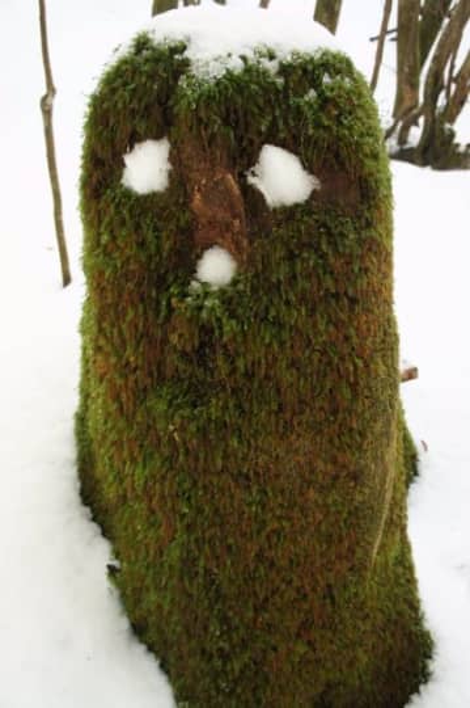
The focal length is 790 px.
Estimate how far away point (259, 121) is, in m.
0.84
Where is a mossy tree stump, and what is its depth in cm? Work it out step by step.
Pixel: (250, 386)
Opposite edges: (182, 45), (287, 706)
Span in the image = sqrt((287 - 182)**2 + (706 - 45)**2) = 669 px
True span ~ 79.0 cm
Distance = focal length * true span / span in the image = 790 * 79.0 / 669 = 93.3 cm
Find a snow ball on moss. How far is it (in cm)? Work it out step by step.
Pixel: (282, 177)
Opposite edges: (258, 161), (309, 196)
Span in the image = sqrt((309 - 258)**2 + (196 - 161)**2) = 62 px
True span ~ 6.6 cm
Distance = focal length * true span / span in the image = 790 * 6.6 / 62 = 84.1 cm
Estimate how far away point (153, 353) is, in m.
0.93
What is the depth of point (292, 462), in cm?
94.1
